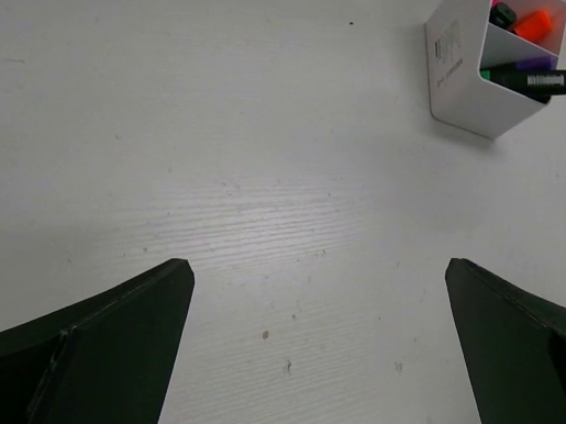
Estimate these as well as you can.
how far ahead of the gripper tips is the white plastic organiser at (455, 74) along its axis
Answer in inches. ~11.5 in
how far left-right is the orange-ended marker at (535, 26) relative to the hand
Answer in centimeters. right 20.9 cm
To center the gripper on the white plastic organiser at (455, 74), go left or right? right
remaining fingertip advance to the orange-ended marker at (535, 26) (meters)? ~0.339 m
